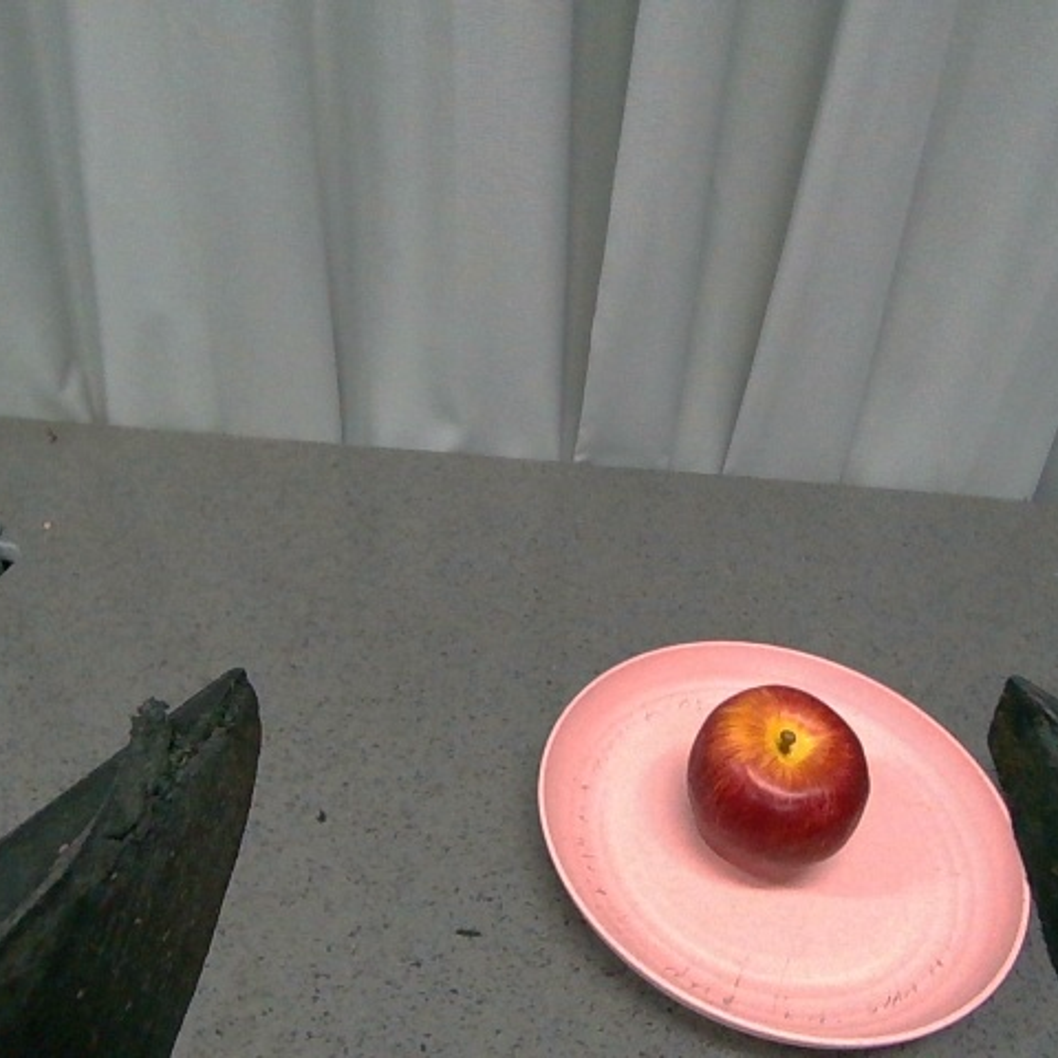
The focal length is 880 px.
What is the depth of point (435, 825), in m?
0.430
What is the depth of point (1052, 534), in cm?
70.2
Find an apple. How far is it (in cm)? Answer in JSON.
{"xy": [774, 776], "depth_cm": 37.5}
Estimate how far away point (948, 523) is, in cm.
70.5
